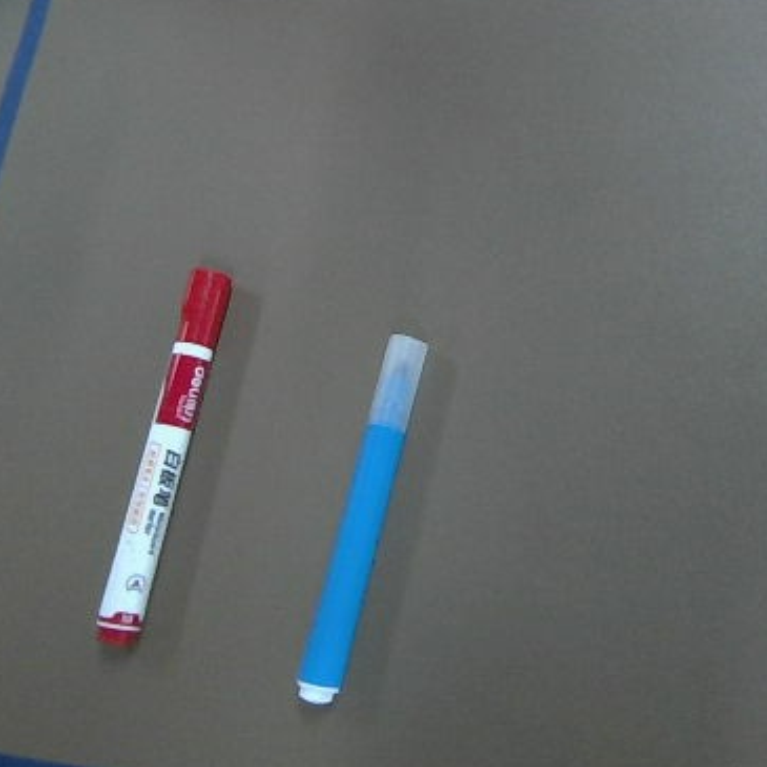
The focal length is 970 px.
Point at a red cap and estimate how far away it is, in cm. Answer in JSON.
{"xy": [209, 288], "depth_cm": 39.0}
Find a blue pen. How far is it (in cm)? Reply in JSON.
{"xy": [324, 662], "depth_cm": 33.7}
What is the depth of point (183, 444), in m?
0.373
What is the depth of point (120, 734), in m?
0.350
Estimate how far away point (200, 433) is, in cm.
38.2
